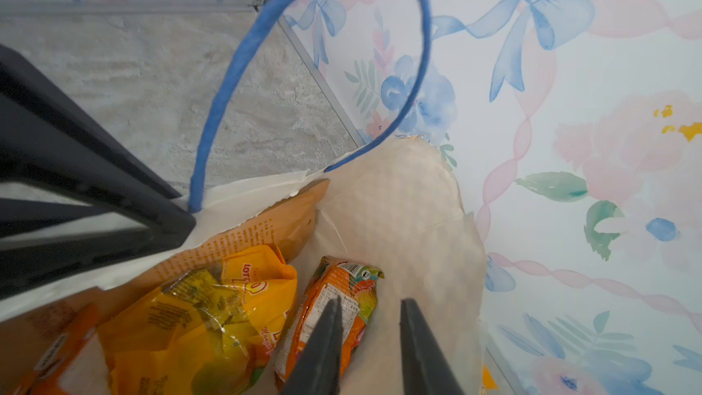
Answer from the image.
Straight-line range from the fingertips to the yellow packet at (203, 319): 227 millimetres.
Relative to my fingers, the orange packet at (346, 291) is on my left.
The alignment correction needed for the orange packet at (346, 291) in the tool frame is 24 millimetres to the left and 163 millimetres down.
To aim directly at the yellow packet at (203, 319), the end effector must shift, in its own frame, down.
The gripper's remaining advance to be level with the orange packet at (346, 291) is 140 millimetres.
